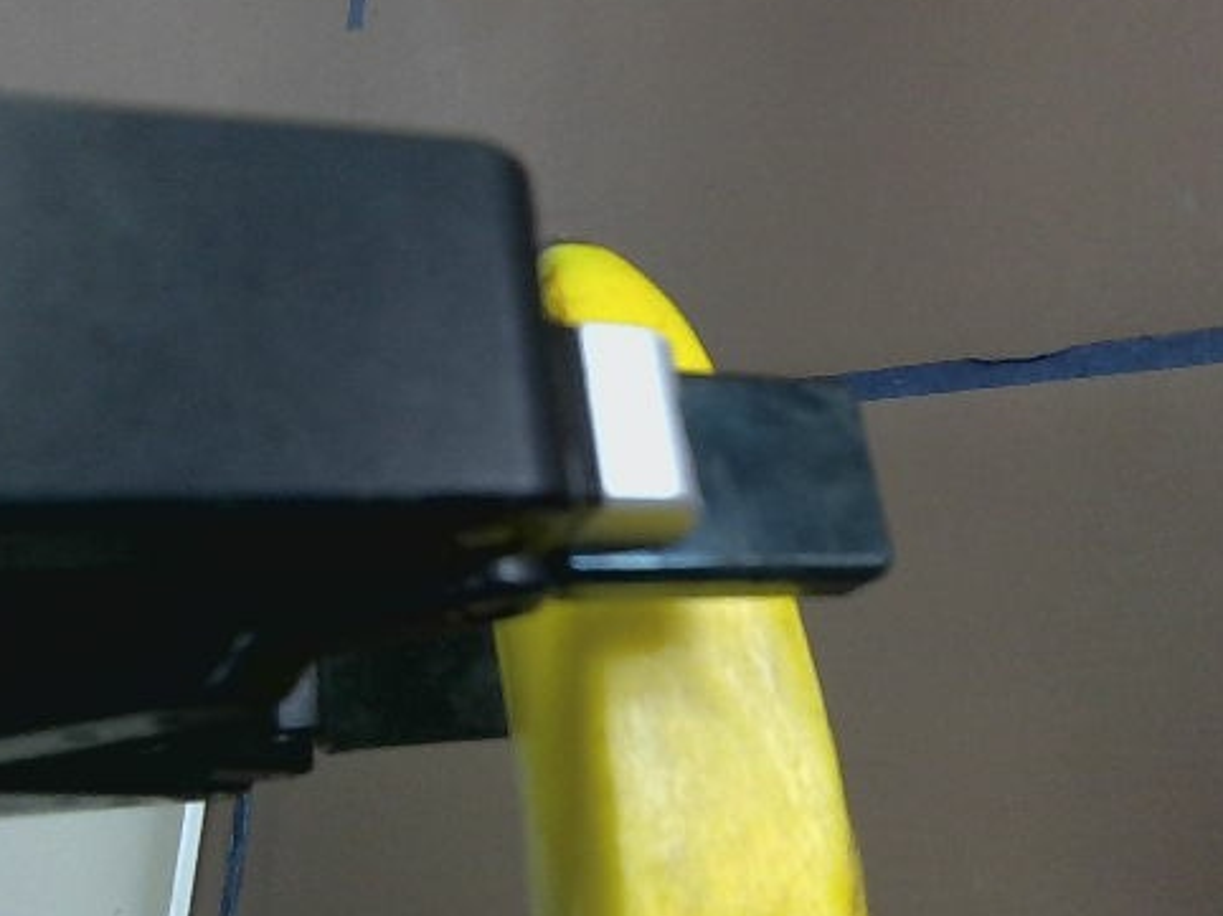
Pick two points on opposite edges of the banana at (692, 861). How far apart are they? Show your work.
Real size ≈ 3.4 cm
Edges: (532, 878), (852, 845)
Size in the image = sqrt((852 - 532)^2 + (878 - 845)^2) = 322 px
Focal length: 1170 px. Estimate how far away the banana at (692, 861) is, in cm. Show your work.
Distance = focal length * real size / size in the image = 1170 * 3.4 / 322 = 12.4 cm
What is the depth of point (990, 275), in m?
0.35
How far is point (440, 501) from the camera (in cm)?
7.3
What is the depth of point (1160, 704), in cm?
29.7
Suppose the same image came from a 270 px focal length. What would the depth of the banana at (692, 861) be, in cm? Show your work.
Distance = focal length * real size / size in the image = 270 * 3.4 / 322 = 2.9 cm
